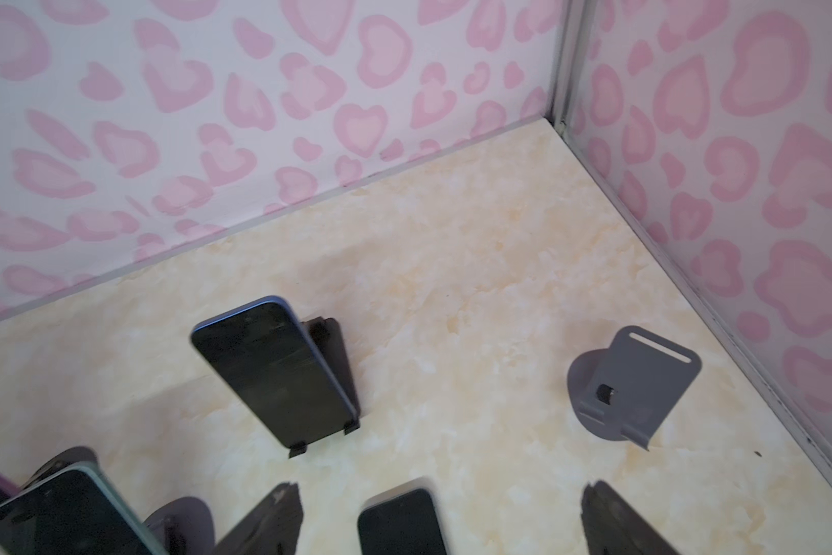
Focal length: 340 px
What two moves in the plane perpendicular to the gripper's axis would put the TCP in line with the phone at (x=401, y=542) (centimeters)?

Left: 2.8 centimeters; down: 21.0 centimeters.

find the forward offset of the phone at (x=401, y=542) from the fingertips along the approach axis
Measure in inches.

4.5 inches.

